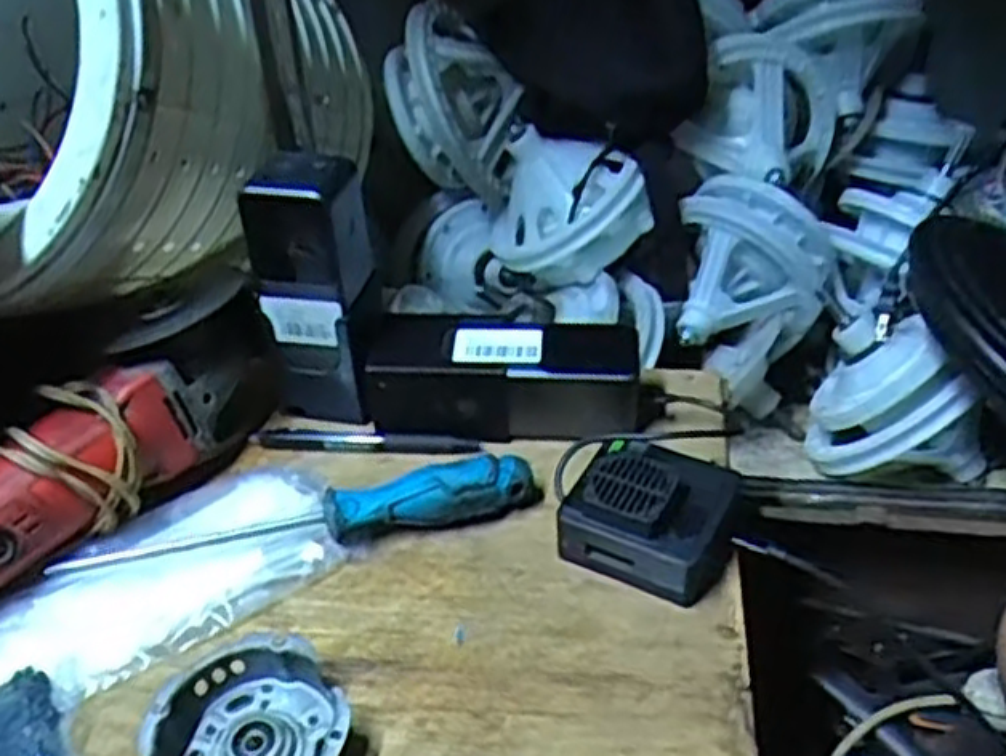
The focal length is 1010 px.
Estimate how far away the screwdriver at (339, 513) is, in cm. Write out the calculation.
Edges: (74, 553), (527, 497)
True size across the view ~ 23.9 cm
Size in pixels = sqrt((527 - 74)**2 + (553 - 497)**2) = 456 px
Distance = focal length * true size / size in pixels = 1010 * 23.9 / 456 = 52.9 cm
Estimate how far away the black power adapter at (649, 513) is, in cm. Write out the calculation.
Edges: (566, 495), (729, 559)
True size across the view ~ 9.2 cm
Size in pixels = sqrt((729 - 566)**2 + (559 - 495)**2) = 175 px
Distance = focal length * true size / size in pixels = 1010 * 9.2 / 175 = 53.1 cm
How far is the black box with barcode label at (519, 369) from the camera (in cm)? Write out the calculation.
Edges: (364, 371), (640, 388)
True size across the view ~ 16.7 cm
Size in pixels = sqrt((640 - 364)**2 + (388 - 371)**2) = 277 px
Distance = focal length * true size / size in pixels = 1010 * 16.7 / 277 = 60.9 cm
